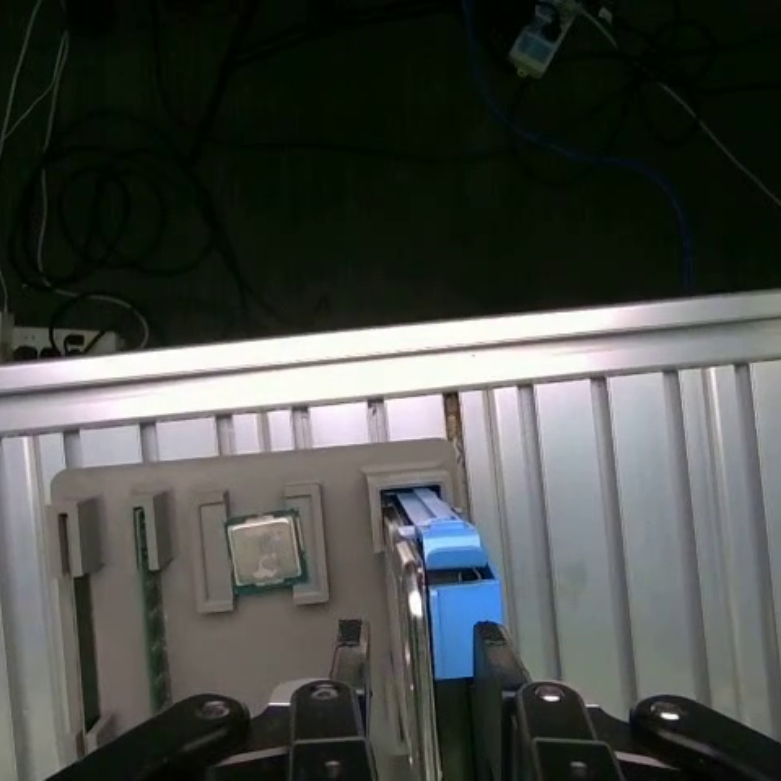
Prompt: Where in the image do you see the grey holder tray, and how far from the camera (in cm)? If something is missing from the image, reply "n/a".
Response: [337, 472], 32.9 cm

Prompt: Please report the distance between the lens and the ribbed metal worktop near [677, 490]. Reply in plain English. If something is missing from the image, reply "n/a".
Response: Depth: 34.3 cm.

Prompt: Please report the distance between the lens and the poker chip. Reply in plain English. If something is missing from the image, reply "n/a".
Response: n/a

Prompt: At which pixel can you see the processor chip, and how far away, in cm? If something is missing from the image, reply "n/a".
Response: [266, 552], 31.4 cm

